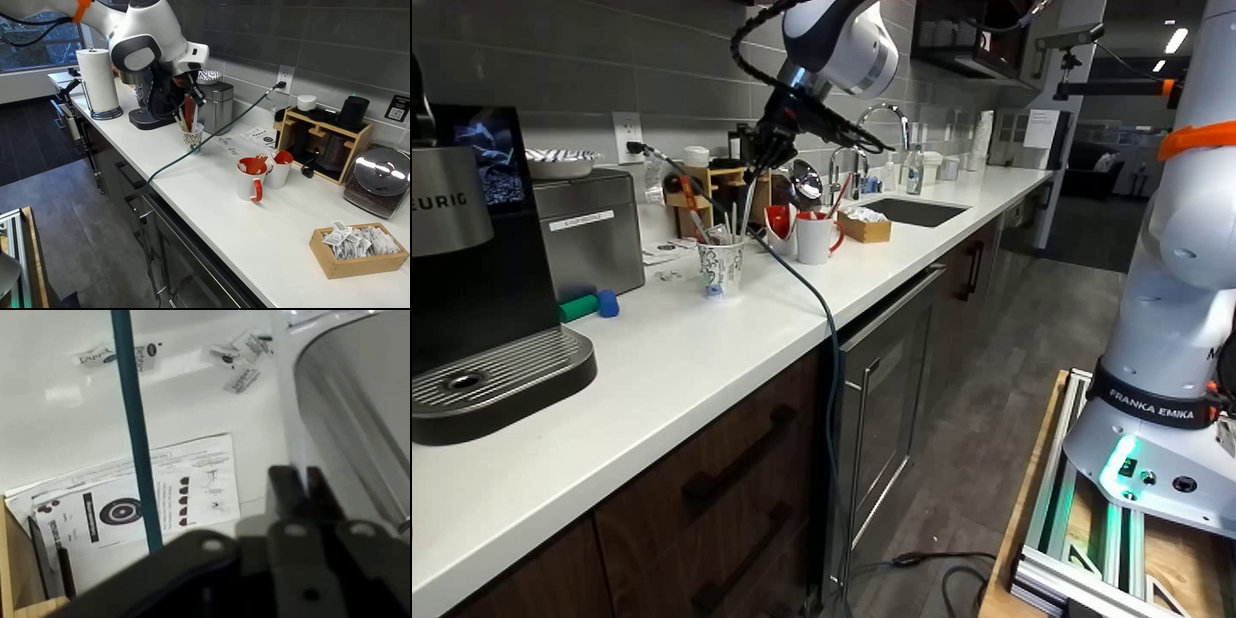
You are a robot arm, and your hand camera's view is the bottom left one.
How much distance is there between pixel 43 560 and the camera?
1.798 feet

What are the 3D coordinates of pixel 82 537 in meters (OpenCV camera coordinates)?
(-0.122, 0.073, 0.577)

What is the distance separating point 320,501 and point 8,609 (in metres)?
0.360

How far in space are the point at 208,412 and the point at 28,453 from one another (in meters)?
0.152

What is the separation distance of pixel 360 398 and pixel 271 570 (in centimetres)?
32.4

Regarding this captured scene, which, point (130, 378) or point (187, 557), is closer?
point (187, 557)

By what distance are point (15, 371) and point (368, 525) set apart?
0.326 m

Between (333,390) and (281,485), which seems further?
(333,390)

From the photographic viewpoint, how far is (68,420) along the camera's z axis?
45.2cm

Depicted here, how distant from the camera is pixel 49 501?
50.6cm

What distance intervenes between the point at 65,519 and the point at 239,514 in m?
0.188

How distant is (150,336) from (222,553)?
315 millimetres

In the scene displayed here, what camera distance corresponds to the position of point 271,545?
123 mm

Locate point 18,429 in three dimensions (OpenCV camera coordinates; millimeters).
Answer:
(-144, -27, 445)

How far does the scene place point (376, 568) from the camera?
11.1 centimetres

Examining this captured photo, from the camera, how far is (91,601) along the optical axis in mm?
102

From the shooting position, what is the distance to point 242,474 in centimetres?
57.7

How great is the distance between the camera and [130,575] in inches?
4.32

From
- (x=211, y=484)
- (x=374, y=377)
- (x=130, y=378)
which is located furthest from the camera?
(x=211, y=484)

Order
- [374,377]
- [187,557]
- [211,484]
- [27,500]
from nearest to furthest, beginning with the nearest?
[187,557], [374,377], [27,500], [211,484]

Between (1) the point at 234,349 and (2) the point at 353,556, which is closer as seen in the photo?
(2) the point at 353,556

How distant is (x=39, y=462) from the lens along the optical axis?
1.581 feet

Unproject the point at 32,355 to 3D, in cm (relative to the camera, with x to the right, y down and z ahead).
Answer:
(-11.8, -7.4, 39.3)
